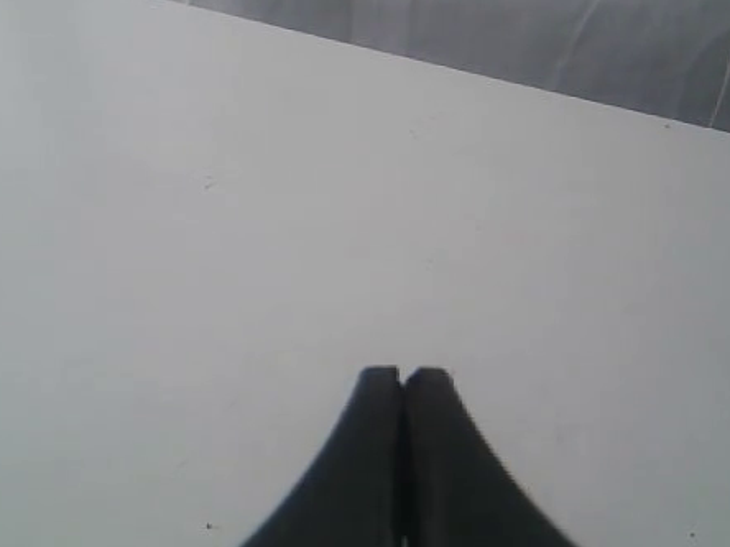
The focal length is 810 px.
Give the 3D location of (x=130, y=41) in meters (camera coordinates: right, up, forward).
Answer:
(-0.192, 0.191, 0.662)

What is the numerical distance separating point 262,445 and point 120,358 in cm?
8.1

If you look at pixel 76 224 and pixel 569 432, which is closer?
pixel 569 432

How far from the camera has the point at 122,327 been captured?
38.9cm

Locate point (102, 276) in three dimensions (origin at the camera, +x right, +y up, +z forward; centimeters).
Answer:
(-13.3, -0.1, 41.9)

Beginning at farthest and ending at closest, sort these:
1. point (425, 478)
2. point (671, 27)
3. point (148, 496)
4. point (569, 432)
1. point (671, 27)
2. point (569, 432)
3. point (148, 496)
4. point (425, 478)

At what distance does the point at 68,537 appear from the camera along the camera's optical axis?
30.2 cm

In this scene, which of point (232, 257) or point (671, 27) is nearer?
point (232, 257)

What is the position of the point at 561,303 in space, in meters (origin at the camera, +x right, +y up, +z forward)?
(0.107, -0.016, 0.441)

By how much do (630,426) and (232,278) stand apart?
20.9 centimetres

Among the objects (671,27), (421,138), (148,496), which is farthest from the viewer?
(671,27)

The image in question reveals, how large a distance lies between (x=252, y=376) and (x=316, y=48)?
409 mm

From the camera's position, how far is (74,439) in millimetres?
336

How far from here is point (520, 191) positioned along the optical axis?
0.536m

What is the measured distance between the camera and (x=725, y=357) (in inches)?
16.59

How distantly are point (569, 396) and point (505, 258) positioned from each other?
0.359 feet

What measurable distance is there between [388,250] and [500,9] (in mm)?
417

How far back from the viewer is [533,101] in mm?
663

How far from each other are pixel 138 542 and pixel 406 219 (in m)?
0.252

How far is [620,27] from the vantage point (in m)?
0.748

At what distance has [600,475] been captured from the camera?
13.73 inches

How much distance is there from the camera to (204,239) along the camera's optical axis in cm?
45.3

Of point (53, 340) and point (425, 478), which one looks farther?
point (53, 340)
